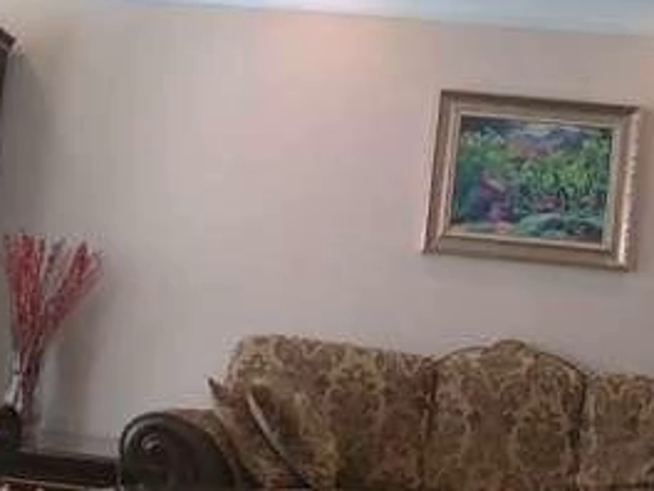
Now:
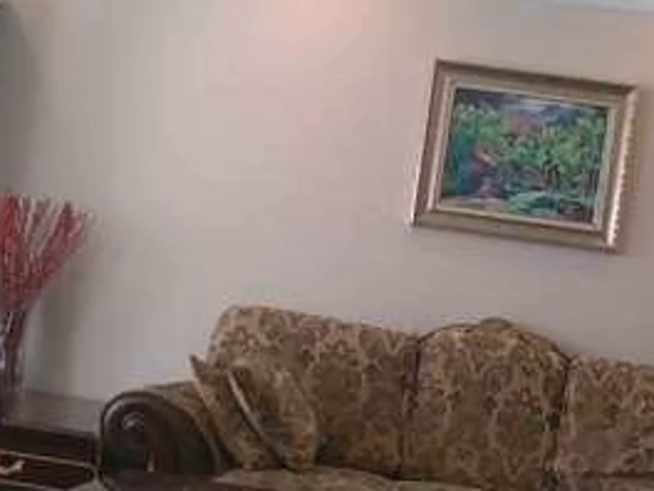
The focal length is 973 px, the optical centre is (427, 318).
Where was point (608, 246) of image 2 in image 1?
[618, 264]
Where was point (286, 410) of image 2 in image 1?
[305, 429]
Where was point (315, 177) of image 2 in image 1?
[326, 208]
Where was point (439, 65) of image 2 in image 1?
[444, 95]
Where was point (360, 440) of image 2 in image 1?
[380, 462]
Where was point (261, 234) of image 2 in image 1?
[274, 266]
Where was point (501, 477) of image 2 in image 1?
out of view
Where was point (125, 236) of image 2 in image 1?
[139, 274]
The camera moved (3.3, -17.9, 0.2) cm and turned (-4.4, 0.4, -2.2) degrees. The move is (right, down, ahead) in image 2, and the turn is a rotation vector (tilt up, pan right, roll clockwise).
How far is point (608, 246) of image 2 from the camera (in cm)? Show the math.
In image 1: (618, 264)
Lens distortion: small
Without the rotation = (618, 264) rotated by (4.4, -0.4, 2.2) degrees = (616, 196)
Shift in y = 196 - 246 = -50 px
Pixels from centre = 196 - 318 = -122 px
Depth = (focal length × move down - pixels from centre × move ahead) / shift = (973 × (-17.9) - (-122) × 0.2) / (-50) = (-17416.7 - (-24.4)) / (-50) = -17392.3 / (-50) = 347.8 cm
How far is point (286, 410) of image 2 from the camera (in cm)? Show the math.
In image 1: (305, 429)
Lens distortion: small
Without the rotation = (305, 429) rotated by (4.4, -0.4, 2.2) degrees = (296, 349)
Shift in y = 349 - 410 = -61 px
Pixels from centre = 349 - 318 = 31 px
Depth = (focal length × move down - pixels from centre × move ahead) / shift = (973 × (-17.9) - 31 × 0.2) / (-61) = (-17416.7 - 6.2) / (-61) = -17422.9 / (-61) = 285.6 cm
